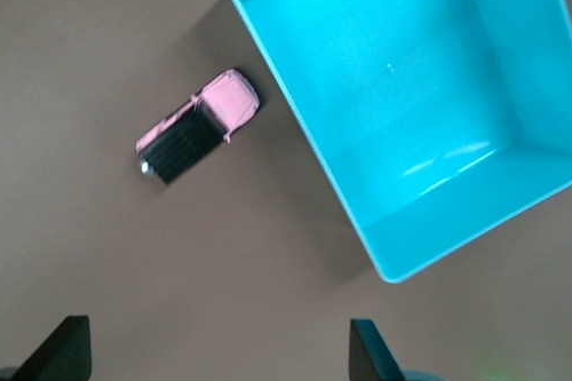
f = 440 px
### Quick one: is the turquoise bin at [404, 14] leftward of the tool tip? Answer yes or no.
no

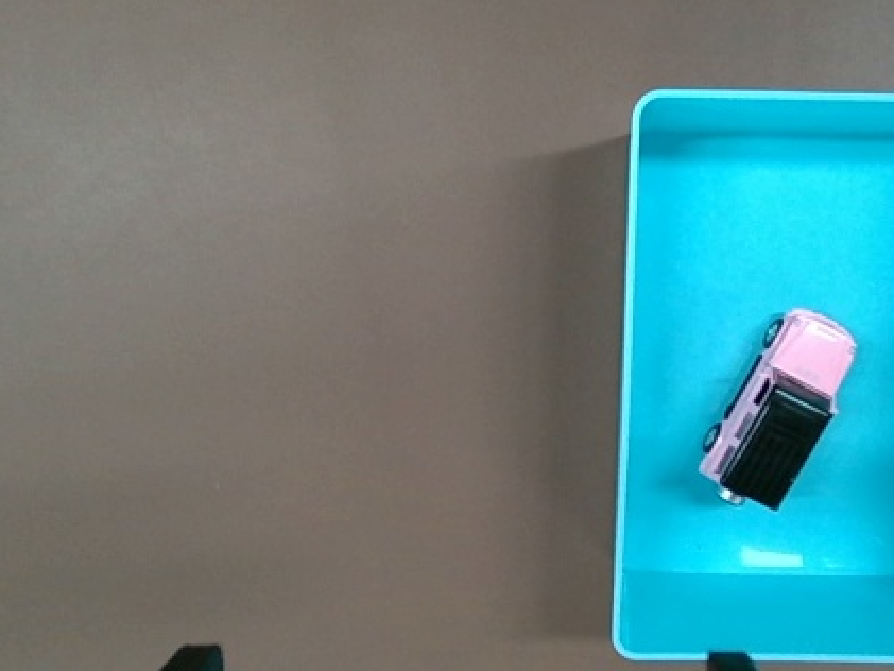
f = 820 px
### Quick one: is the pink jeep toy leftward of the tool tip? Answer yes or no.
no

